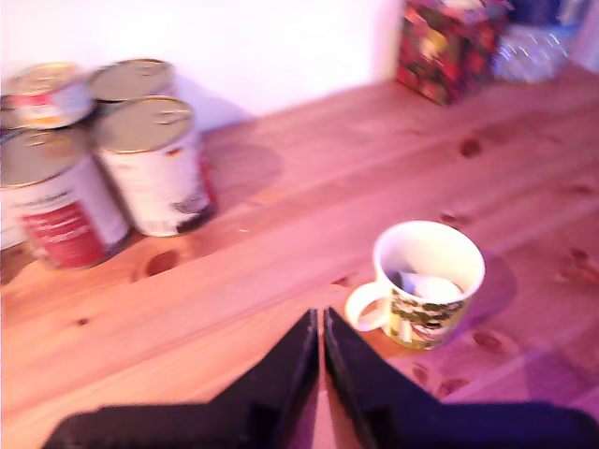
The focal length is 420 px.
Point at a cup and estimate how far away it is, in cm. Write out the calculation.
Location: (429, 248)
Opposite edges: (391, 337), (447, 225)
Apparent span = sqrt((447 - 391)**2 + (337 - 225)**2) = 125 px
Physical span ~ 10.5 cm
Distance from the camera = focal length * physical span / apparent span = 420 * 10.5 / 125 = 35.3 cm
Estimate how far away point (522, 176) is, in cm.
51.4
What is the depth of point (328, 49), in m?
0.63
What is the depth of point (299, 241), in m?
0.46
